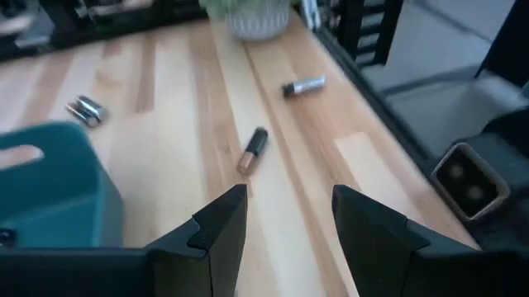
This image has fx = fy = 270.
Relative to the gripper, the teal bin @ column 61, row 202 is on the left.
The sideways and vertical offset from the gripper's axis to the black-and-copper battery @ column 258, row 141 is 1.9 cm to the left and 2.3 cm down.
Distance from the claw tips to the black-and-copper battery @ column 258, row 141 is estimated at 14.8 cm.
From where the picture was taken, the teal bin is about 23.4 cm away.
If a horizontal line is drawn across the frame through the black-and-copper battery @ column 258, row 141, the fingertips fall below it.
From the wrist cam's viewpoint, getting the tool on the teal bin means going down.
